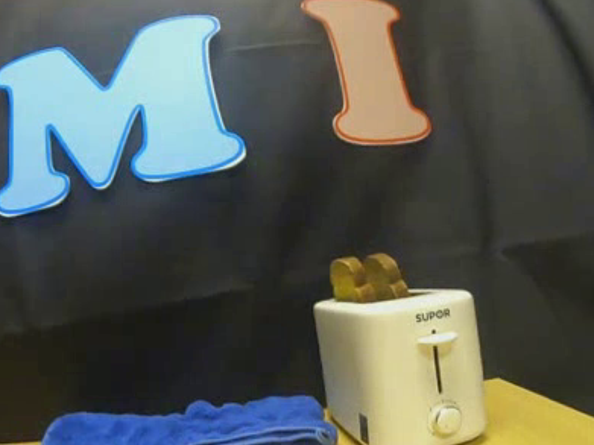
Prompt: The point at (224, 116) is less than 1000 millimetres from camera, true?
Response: yes

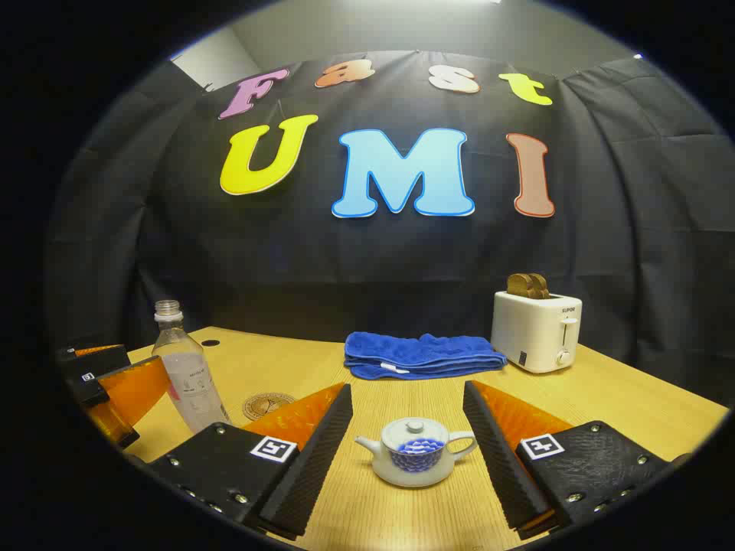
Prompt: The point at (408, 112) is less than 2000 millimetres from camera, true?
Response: yes

